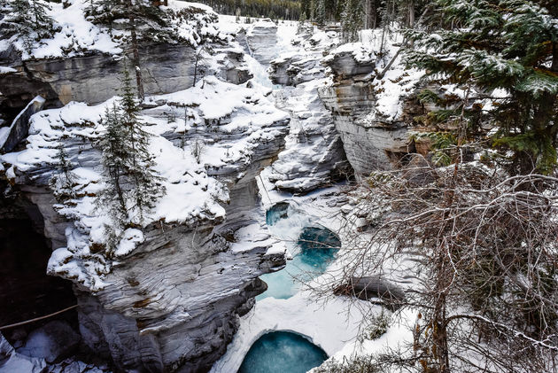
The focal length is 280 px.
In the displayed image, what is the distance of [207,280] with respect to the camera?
11.0 metres

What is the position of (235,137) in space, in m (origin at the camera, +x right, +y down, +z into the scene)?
(-1.91, -2.13, 12.06)

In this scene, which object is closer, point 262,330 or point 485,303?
point 485,303

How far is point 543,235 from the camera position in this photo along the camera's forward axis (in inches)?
112

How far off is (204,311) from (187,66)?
11.2 meters

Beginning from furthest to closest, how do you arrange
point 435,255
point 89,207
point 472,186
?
1. point 89,207
2. point 472,186
3. point 435,255

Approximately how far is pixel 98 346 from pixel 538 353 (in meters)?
15.0

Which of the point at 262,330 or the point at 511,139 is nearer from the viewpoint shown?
the point at 511,139

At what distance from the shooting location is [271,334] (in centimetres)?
1340

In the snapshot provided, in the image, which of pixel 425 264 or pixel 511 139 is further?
pixel 511 139

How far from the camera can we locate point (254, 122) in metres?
12.5

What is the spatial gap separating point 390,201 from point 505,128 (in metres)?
4.87

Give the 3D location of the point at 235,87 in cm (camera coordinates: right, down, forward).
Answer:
(-219, -496, 1380)

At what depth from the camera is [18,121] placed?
10.6m

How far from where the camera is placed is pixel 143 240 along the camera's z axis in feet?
28.7

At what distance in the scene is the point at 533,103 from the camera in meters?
5.68

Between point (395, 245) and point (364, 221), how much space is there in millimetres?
589

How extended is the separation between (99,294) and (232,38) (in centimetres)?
1407

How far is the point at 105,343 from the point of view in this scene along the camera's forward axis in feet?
39.5

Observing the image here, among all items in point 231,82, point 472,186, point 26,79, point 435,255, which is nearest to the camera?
point 435,255

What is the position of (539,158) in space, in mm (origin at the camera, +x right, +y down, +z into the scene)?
(5255, -571, 5566)

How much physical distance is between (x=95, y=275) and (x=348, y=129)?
19.5 m

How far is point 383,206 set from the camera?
3764 millimetres
